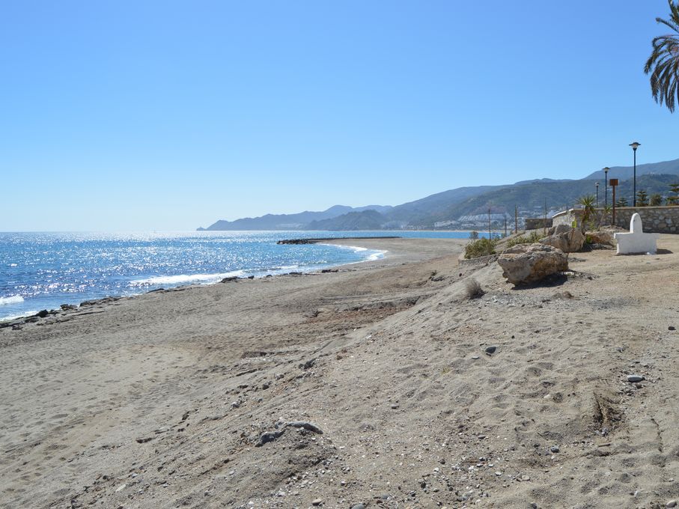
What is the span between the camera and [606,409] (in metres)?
4.13

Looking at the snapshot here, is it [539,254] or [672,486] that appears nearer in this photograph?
[672,486]

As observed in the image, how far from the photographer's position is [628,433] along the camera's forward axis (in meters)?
3.79

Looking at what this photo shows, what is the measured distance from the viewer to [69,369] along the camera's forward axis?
10408 millimetres

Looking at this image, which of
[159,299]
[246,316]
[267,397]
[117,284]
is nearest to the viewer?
[267,397]

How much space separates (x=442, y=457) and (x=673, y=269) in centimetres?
873

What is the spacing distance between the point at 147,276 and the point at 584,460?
121ft

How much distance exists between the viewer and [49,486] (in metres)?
5.39

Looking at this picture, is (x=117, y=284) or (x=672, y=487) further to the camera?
(x=117, y=284)

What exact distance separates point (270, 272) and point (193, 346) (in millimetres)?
23183

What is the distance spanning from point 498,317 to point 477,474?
3927 mm

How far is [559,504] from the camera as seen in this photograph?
125 inches

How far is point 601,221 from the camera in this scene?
22.6 m

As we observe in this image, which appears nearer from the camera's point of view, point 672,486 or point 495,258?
point 672,486

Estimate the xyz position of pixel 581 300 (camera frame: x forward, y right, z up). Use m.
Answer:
(7.57, 4.10, -0.78)

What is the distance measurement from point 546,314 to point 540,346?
145cm

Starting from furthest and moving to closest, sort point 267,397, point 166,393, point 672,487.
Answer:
point 166,393, point 267,397, point 672,487

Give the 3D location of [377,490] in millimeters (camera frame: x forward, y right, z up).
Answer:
(3630, 309, -1903)

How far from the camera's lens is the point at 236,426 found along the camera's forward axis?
214 inches

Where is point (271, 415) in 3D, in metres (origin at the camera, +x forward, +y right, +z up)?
(5.44, -0.82, -1.93)

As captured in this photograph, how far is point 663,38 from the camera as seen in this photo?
2322 cm

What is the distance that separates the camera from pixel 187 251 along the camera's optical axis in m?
77.4

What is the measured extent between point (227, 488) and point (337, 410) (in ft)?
5.01
